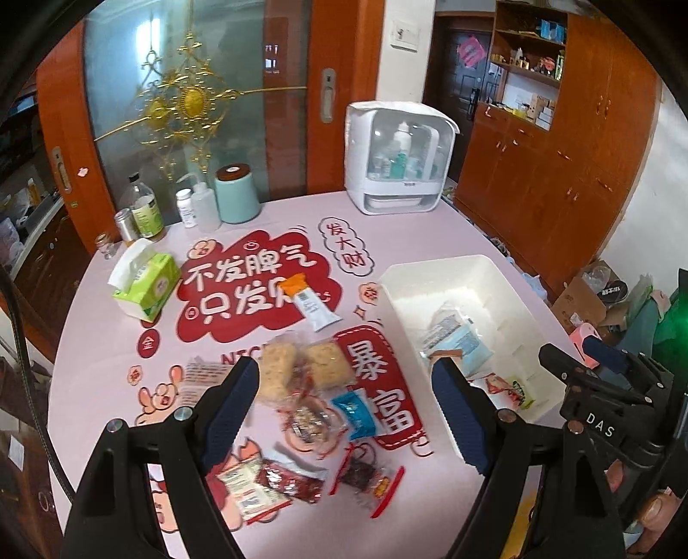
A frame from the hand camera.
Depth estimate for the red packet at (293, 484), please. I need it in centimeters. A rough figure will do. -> ~26 cm.
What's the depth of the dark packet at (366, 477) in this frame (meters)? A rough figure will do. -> ~0.28 m.
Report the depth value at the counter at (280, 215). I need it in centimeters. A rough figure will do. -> ~67 cm.
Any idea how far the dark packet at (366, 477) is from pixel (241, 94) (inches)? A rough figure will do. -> ~33 in.
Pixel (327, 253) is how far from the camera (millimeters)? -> ~581 mm.
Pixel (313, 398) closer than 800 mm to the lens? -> Yes.
